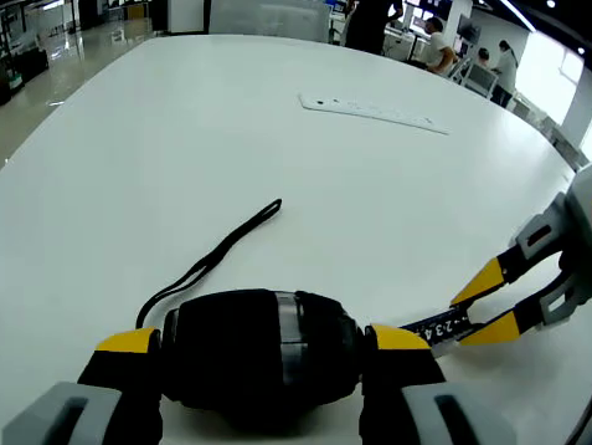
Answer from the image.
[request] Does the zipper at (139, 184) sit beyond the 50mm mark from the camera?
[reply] Zipper not visible
